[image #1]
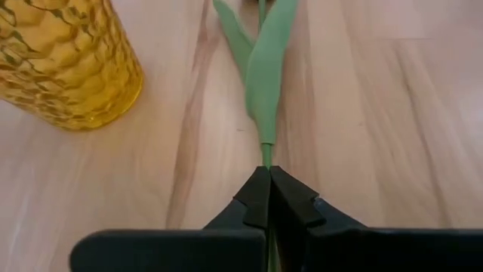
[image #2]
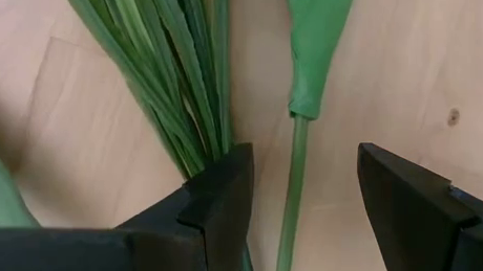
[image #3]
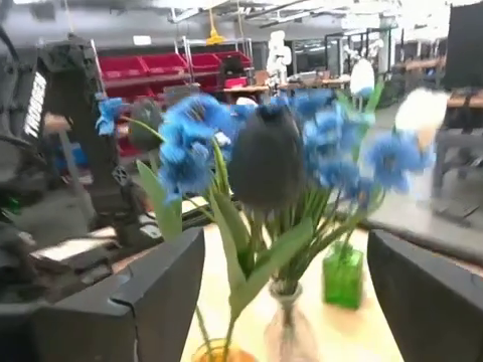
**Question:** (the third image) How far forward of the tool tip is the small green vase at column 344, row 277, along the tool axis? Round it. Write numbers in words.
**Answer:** Eleven inches

